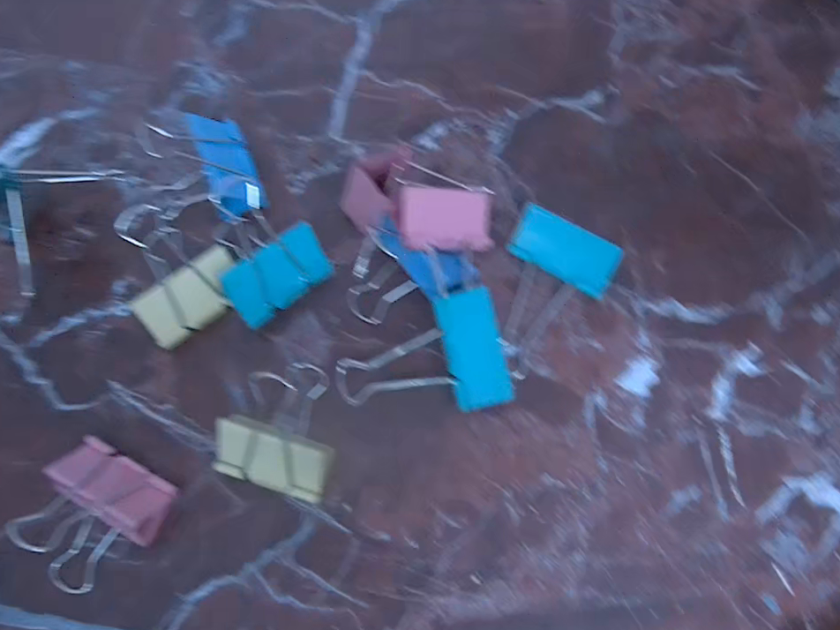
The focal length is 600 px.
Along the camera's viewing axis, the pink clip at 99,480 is 26.9 centimeters out.
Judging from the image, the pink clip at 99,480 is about 5.4 centimeters long.
